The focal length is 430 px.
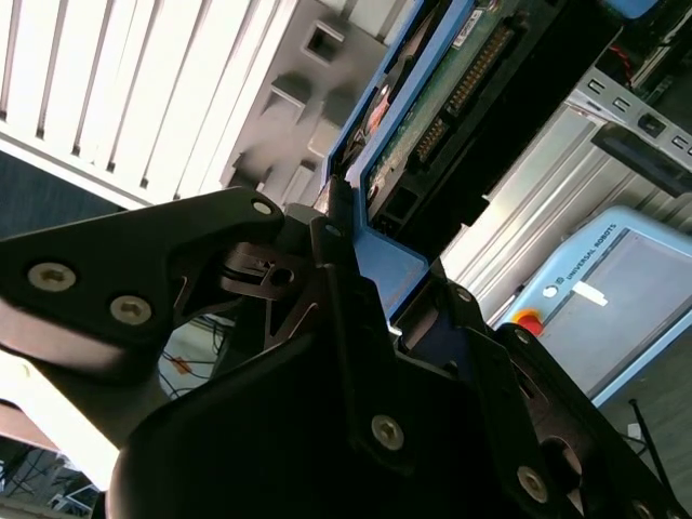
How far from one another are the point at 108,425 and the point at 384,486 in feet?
0.138

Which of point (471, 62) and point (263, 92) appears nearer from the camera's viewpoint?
point (471, 62)

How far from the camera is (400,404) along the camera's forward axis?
0.236 ft

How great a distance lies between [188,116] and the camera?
18.00 inches

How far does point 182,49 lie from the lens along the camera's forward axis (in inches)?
16.63

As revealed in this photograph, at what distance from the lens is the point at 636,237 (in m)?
0.480

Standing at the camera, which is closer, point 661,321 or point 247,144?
point 247,144

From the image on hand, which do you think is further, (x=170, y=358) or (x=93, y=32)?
(x=170, y=358)

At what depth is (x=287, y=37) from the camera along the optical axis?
410mm

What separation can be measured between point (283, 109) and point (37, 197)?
135.4cm

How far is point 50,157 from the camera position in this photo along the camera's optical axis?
0.484 m

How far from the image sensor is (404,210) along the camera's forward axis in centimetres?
13.2

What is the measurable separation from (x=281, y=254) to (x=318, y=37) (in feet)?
1.103

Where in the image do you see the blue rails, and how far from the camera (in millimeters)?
(402, 271), 135 millimeters

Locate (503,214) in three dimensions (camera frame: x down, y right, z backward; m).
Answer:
(-0.050, 0.187, -0.504)

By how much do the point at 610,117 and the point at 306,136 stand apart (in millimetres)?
276

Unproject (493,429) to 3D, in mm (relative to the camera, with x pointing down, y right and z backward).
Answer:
(32, 27, -77)

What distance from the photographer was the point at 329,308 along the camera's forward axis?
0.087 meters
